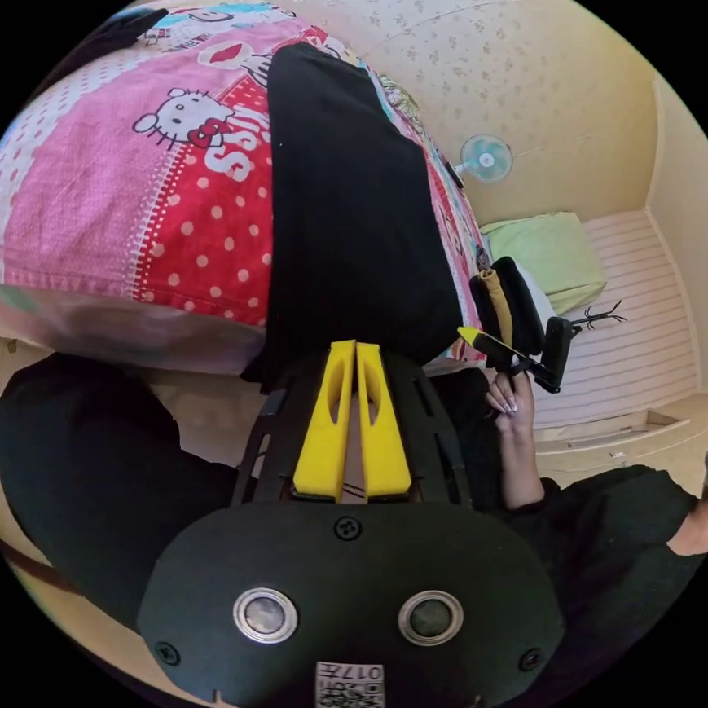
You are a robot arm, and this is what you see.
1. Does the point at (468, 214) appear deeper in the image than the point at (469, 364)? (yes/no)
Yes
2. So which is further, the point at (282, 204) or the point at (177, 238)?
The point at (282, 204)
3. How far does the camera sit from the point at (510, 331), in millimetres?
731 mm
